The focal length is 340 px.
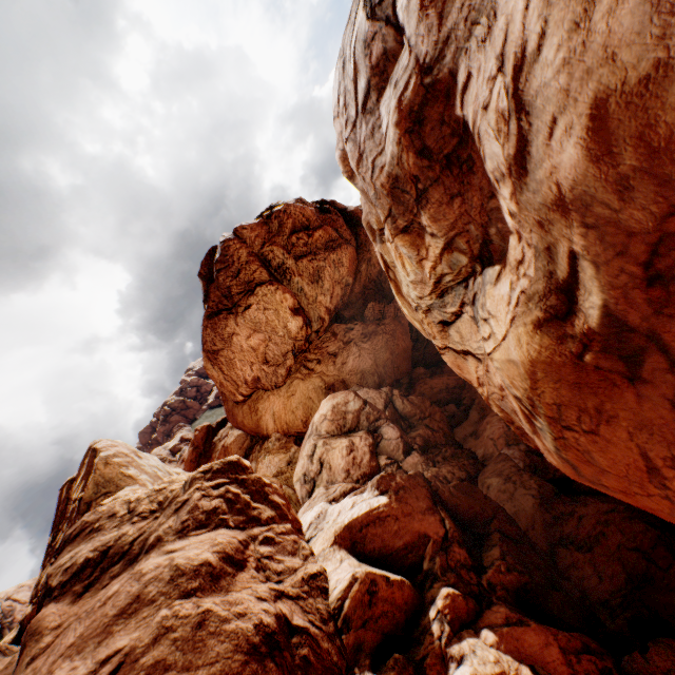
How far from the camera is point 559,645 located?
11609mm

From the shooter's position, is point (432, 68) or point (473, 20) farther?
point (432, 68)

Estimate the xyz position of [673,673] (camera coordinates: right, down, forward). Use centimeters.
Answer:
(1246, 1246, 1252)

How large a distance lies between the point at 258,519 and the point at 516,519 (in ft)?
50.4

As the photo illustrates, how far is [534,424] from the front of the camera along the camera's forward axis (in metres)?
9.31

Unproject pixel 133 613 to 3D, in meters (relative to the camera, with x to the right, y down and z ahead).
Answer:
(-7.16, 9.67, 11.84)

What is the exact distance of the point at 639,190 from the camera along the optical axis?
4574 mm

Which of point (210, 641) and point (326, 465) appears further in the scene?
point (326, 465)

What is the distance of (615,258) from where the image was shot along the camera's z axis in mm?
5609

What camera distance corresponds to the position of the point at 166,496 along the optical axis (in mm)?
18656

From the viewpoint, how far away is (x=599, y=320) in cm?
646

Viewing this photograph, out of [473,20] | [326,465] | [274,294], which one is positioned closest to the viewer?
[473,20]

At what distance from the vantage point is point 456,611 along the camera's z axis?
1275 centimetres

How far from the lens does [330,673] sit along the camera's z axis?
1120 cm

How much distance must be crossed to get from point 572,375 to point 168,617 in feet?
47.2

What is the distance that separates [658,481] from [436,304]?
8741 millimetres

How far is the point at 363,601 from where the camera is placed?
12.9 m

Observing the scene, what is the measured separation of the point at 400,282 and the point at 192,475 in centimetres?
1571

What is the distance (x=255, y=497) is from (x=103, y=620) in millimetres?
7447

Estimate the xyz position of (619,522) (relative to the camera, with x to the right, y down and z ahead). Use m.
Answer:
(14.37, 9.43, 17.19)

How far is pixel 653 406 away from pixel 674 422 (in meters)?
0.37

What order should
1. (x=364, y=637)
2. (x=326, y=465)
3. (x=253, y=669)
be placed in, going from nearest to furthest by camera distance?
(x=253, y=669), (x=364, y=637), (x=326, y=465)

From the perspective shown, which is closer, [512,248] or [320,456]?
[512,248]
